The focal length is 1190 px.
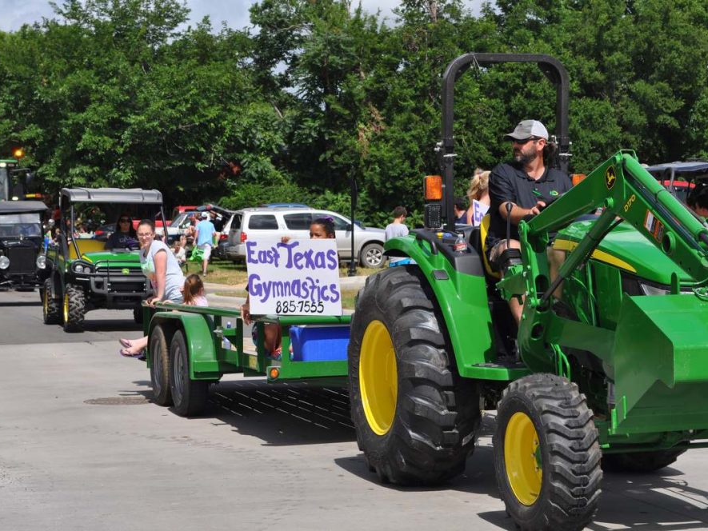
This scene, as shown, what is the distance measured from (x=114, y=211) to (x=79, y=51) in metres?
29.5

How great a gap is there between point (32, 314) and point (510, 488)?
18.6 metres

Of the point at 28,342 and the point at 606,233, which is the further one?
the point at 28,342

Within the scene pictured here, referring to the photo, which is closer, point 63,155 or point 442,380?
point 442,380

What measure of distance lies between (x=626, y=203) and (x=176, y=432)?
5.14 metres

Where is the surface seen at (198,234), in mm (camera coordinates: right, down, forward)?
(-4107, -811, 31500)

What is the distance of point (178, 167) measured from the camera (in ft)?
150

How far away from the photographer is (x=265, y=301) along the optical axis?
30.5 ft

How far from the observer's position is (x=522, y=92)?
122 feet

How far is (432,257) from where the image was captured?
729 centimetres

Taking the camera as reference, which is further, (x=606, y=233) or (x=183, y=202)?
(x=183, y=202)

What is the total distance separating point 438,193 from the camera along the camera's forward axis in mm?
7174

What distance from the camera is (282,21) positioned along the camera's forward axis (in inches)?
2057

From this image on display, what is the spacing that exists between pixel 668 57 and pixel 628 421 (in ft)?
142

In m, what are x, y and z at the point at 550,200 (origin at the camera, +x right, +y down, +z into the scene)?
(1.15, -0.38, 6.99)

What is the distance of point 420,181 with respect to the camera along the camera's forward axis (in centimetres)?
4188

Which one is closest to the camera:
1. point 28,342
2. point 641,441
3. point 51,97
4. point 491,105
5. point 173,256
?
point 641,441

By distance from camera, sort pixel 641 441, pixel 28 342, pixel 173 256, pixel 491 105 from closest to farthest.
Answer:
pixel 641 441 → pixel 173 256 → pixel 28 342 → pixel 491 105

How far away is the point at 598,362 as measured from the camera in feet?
20.0

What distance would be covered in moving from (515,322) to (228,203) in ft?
126

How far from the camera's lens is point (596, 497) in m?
5.62

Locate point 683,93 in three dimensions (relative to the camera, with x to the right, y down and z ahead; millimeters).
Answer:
(13269, -6940, 47950)

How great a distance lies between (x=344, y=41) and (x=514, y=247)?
3957 cm
